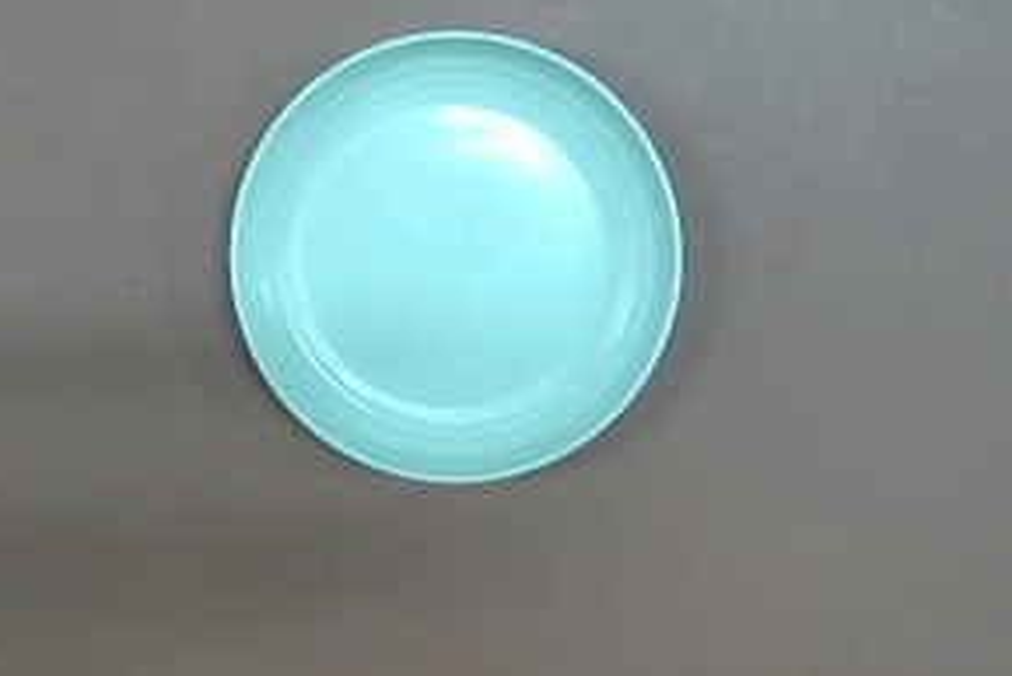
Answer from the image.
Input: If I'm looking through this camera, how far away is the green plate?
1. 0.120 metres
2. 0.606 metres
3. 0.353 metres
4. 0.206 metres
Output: 2
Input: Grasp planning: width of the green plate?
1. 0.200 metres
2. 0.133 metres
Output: 1
